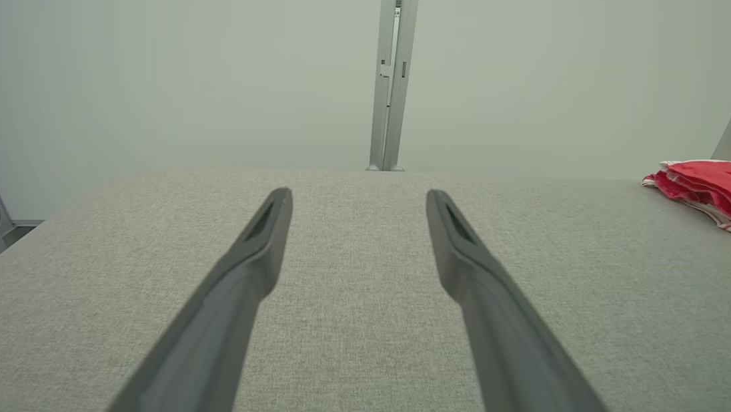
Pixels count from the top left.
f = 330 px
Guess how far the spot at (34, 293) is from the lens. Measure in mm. 263 mm from the camera.
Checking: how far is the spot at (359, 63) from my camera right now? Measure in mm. The spot at (359, 63) sits about 722 mm away.
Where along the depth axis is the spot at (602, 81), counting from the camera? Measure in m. It's roughly 0.793 m from the lens.
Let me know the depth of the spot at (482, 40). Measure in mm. 721 mm.
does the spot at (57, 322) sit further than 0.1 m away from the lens yes
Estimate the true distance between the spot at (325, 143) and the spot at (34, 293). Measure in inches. roughly 24.7 in
